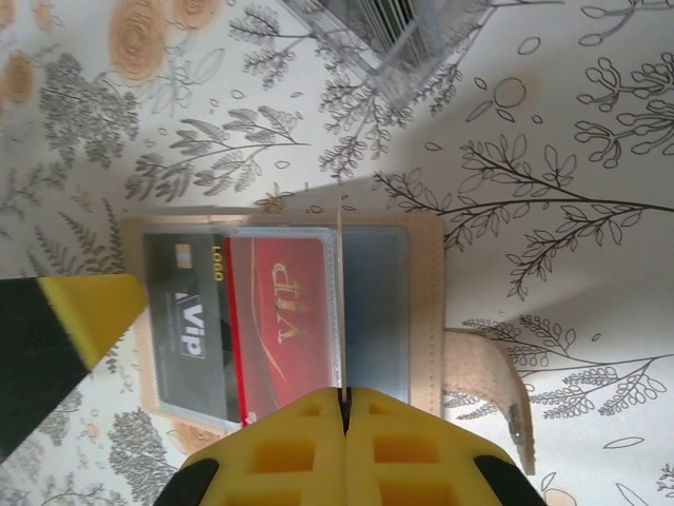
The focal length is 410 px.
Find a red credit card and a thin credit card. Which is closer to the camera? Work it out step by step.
Red credit card: pixel (277, 274), depth ~ 15.5 cm
Thin credit card: pixel (195, 371), depth ~ 18.9 cm
Comparison: 15.5 < 18.9
Answer: red credit card
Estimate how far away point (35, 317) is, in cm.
13.1
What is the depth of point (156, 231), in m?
0.20
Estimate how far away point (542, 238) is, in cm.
12.6
